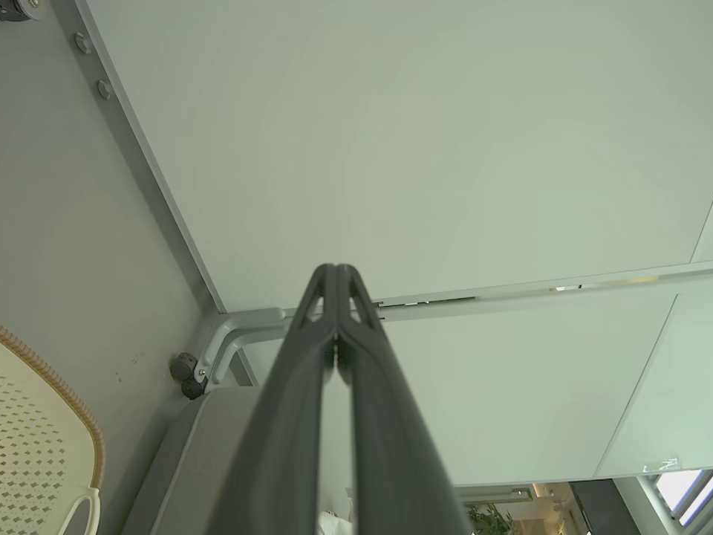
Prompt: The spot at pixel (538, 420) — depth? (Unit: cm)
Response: 120.9 centimeters

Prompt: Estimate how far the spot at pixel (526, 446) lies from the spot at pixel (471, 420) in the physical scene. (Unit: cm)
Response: 25.8 centimeters

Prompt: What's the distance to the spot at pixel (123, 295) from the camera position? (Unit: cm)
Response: 67.8 centimeters

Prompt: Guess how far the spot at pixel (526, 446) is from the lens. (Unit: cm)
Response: 129.4 centimeters

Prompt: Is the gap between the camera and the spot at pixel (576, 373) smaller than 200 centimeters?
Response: Yes

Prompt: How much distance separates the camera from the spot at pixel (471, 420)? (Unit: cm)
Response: 120.9 centimeters

